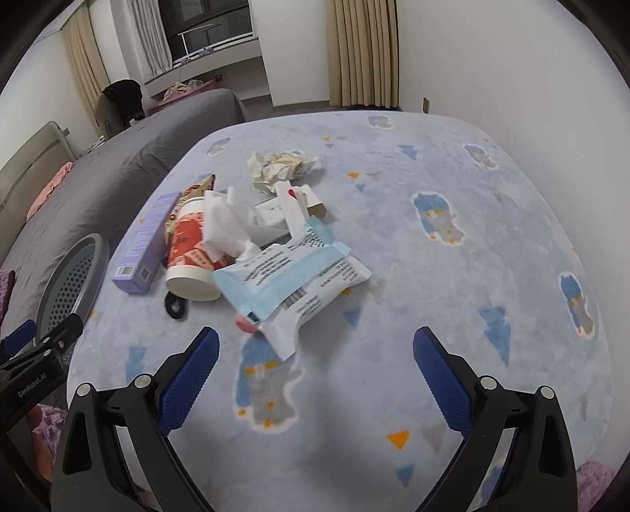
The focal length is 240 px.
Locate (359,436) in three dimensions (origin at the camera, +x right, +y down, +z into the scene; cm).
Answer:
(3.0, 11.6, 13.7)

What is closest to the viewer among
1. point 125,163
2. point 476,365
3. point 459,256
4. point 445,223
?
point 476,365

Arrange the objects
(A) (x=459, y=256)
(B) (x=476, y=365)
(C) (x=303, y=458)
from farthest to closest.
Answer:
(A) (x=459, y=256)
(B) (x=476, y=365)
(C) (x=303, y=458)

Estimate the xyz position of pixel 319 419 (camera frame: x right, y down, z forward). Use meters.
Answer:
(0.002, 0.107, 0.148)

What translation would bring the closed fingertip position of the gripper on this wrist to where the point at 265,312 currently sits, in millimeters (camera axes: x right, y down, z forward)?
(-33, -9, 19)

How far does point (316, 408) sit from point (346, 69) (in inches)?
77.63

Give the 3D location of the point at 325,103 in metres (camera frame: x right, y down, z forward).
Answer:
(0.069, -1.379, 1.683)

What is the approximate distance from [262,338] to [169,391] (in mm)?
127

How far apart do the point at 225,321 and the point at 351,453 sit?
0.150 m

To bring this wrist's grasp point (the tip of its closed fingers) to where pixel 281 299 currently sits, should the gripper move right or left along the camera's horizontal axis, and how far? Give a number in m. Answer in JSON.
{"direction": "left", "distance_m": 0.023}

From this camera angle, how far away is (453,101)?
26.53 inches

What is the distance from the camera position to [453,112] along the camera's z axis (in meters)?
0.695

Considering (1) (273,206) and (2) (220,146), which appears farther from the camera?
(2) (220,146)

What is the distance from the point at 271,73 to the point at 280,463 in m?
2.231

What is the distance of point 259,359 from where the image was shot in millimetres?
179

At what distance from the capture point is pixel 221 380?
0.171m

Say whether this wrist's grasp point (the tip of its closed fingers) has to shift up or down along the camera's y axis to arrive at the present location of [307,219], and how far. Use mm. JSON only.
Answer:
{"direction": "up", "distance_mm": 80}

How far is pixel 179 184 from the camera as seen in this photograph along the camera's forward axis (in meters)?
0.364

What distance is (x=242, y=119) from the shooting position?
1.044 metres

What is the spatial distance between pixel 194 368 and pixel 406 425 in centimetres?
14.3

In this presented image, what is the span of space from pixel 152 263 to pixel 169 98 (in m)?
2.479

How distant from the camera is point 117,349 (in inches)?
7.47

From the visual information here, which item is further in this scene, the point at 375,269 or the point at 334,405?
the point at 375,269

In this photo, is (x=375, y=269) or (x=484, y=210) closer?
(x=375, y=269)

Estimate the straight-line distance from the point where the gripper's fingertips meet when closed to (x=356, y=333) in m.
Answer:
0.064

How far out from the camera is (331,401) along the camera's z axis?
155 millimetres

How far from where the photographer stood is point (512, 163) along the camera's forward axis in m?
0.313
